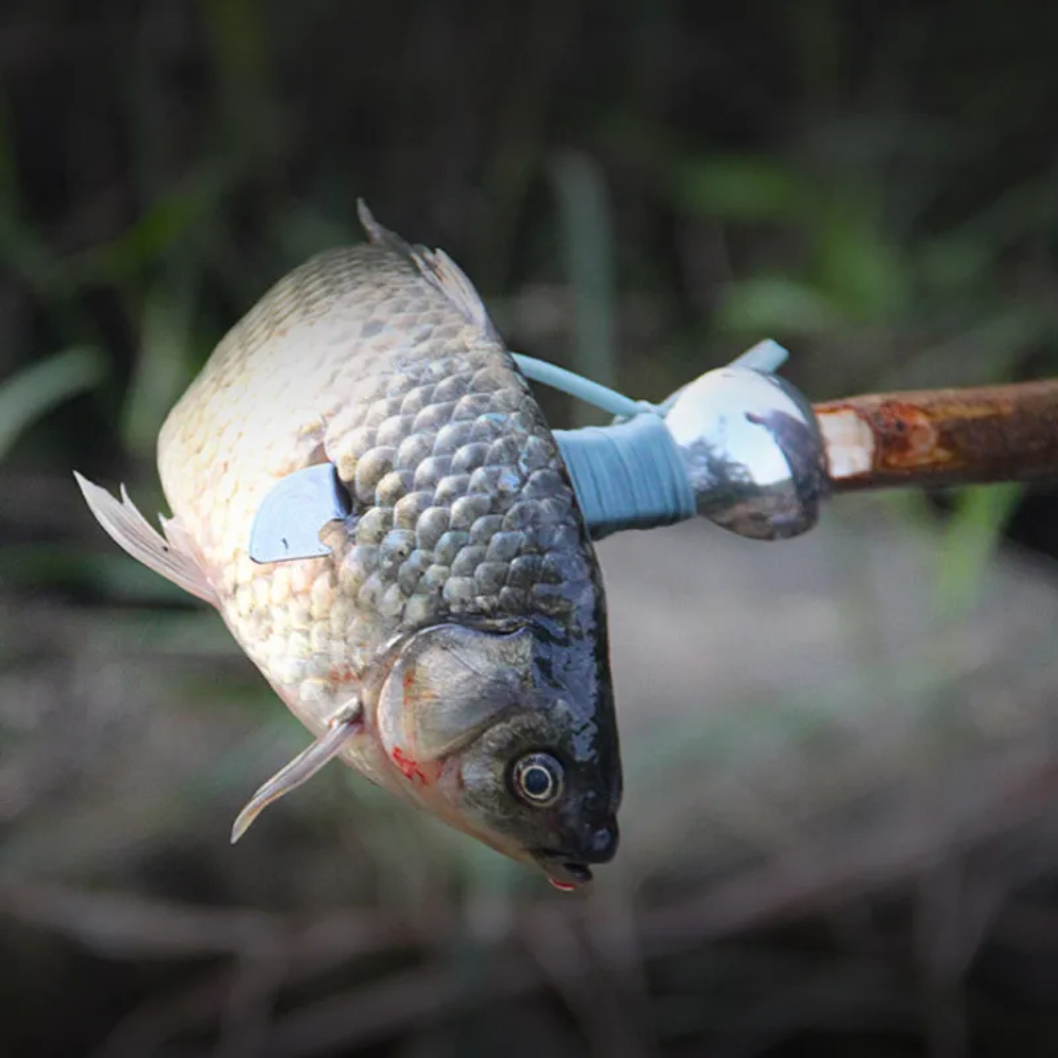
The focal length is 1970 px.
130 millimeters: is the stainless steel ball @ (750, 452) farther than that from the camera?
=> yep
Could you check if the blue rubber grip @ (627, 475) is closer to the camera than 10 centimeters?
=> nope
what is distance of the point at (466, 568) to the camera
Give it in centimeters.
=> 31.5 centimeters
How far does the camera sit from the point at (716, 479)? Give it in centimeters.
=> 33.3 centimeters
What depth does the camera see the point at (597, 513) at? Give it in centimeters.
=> 33.1 centimeters
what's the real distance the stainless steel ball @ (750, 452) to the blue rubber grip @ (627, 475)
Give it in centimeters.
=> 2.1 centimeters
